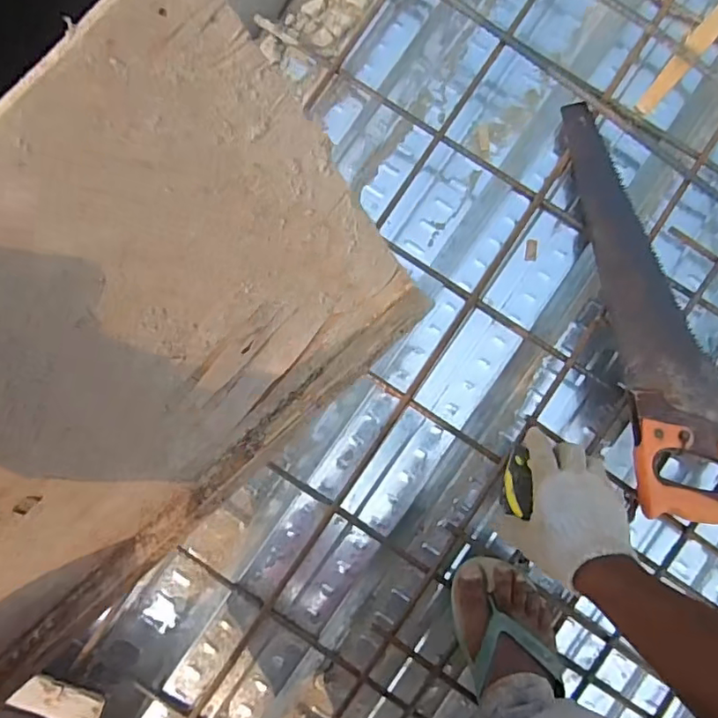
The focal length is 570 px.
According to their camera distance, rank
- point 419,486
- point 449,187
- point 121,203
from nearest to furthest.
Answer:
point 121,203 < point 419,486 < point 449,187

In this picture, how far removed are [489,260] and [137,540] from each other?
19.47 inches

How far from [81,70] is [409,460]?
51.2cm

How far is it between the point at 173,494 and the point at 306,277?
225mm

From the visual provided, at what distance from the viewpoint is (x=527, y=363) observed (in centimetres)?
71.7

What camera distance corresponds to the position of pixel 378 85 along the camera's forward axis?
0.757 m

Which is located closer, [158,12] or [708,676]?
[158,12]

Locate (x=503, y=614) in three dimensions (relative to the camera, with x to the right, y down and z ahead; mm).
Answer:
(154, 271, 580)

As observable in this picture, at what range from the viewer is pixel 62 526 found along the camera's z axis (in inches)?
17.88

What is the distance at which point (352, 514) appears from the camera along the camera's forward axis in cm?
67.2

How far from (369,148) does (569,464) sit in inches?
19.31

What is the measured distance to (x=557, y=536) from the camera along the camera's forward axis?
0.514 meters

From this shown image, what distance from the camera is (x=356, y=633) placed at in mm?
707

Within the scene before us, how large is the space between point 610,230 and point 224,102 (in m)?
0.511

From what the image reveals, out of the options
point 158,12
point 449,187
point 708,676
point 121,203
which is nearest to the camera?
point 158,12

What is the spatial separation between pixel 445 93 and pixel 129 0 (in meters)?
0.604

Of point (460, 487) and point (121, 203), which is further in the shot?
point (460, 487)

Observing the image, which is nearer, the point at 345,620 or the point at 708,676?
the point at 708,676

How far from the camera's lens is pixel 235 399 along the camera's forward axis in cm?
46.9

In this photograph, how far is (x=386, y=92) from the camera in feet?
2.504

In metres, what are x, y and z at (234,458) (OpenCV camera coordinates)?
(-0.105, 0.086, 0.492)

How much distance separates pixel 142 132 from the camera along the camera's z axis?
0.302 meters

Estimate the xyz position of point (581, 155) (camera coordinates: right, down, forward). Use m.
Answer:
(0.275, -0.250, 0.693)
